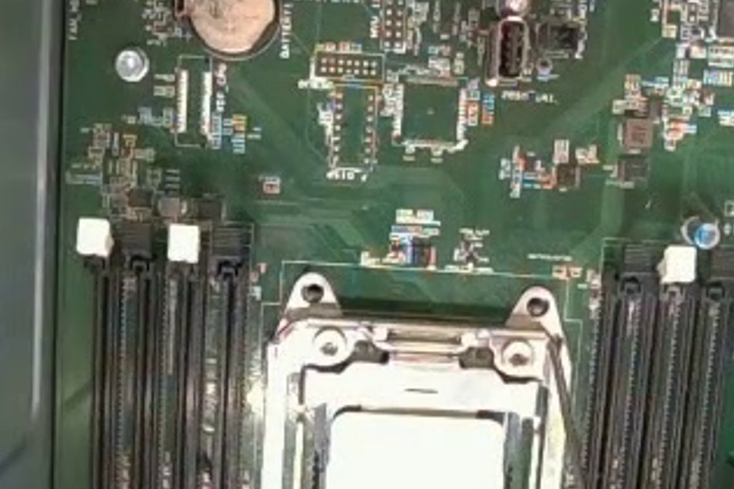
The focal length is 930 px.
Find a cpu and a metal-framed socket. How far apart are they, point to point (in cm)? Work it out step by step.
Cpu: at (406, 487), depth ≈ 23.0 cm
Metal-framed socket: at (297, 369), depth ≈ 23.1 cm
Difference in the image plane ≈ 4.0 cm
Depth difference = 23.1 - 23.0 = 0.1 cm
Distance = √(difference in the image plane² + depth difference²) = √(4.0² + 0.1²) = 4.0 cm
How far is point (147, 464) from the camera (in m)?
0.234
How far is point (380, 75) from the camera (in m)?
0.226
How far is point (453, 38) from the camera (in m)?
0.226
